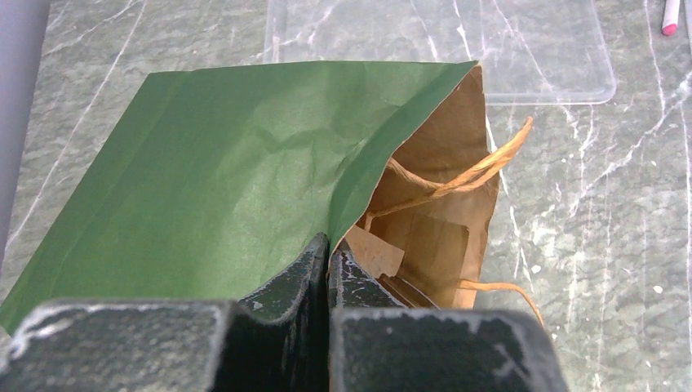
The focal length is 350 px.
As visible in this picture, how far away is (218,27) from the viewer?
0.425m

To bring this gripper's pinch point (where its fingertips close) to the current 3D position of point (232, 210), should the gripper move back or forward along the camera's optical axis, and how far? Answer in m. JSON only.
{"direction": "forward", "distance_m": 0.064}

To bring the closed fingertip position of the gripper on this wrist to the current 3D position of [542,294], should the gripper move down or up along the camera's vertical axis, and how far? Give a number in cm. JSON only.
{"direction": "down", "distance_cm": 7.2}

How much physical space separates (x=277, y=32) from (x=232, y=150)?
0.821ft

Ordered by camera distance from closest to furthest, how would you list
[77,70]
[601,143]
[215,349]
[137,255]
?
1. [215,349]
2. [137,255]
3. [601,143]
4. [77,70]

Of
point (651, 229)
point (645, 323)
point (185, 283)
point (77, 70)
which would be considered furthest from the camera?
point (77, 70)

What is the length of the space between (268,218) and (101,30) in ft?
1.321

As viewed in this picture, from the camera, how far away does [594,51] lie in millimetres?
408

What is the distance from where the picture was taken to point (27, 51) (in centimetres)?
42.3

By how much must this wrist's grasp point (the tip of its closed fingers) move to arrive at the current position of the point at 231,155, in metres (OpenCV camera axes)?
(-0.070, -0.046, 0.085)

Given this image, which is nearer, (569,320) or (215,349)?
(215,349)

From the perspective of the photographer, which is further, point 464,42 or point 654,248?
point 464,42

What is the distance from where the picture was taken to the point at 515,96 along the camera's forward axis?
391mm

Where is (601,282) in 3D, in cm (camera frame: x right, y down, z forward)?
(24.1, 8.0, 32.8)

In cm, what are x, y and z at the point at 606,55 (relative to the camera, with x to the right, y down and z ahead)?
(30.4, -16.5, 40.5)

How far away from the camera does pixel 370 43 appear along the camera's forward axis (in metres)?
0.414

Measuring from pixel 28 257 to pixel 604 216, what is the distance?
570 mm

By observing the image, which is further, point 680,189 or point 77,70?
point 77,70

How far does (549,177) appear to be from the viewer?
0.361 m

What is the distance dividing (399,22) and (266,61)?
0.167 meters

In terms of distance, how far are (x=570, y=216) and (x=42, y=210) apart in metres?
0.535

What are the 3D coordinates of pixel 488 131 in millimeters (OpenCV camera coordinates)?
(154, -72, 378)

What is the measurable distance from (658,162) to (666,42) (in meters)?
0.161

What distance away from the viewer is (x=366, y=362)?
31mm

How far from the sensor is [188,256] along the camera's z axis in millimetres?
208

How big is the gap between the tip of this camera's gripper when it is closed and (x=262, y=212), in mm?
70

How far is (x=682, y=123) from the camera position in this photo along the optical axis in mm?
378
